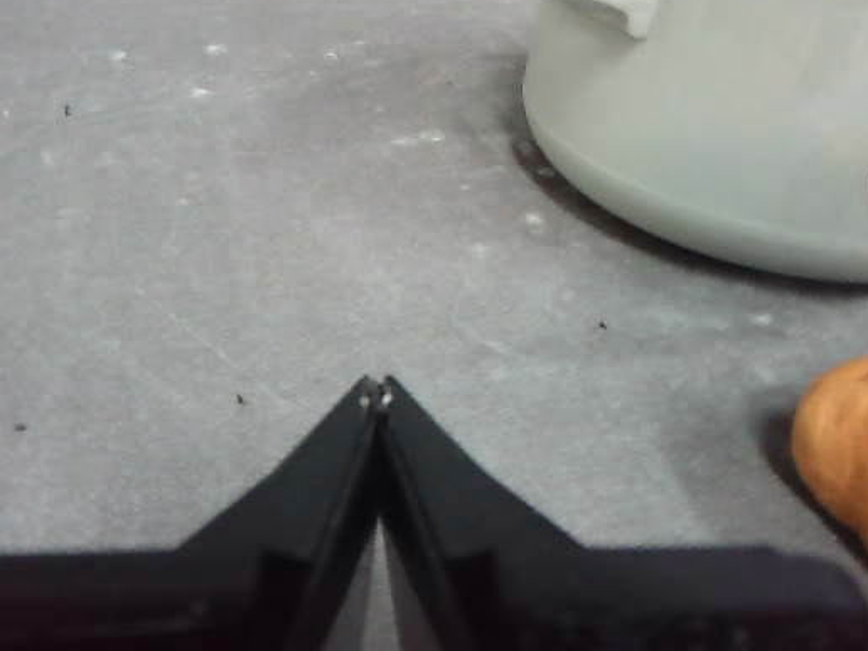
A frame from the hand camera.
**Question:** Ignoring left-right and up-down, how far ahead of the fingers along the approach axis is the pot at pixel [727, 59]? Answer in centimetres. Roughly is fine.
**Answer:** Around 17 centimetres to go.

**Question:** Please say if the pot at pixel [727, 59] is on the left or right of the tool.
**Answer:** Right!

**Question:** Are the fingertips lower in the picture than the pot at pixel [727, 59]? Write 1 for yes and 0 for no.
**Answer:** 1.

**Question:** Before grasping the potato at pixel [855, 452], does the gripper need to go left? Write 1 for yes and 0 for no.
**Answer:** 0

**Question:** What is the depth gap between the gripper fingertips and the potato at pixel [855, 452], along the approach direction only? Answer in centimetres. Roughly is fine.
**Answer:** 7 centimetres more.

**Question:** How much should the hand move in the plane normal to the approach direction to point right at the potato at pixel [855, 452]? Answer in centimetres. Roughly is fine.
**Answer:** Shift 14 centimetres right and 6 centimetres down.

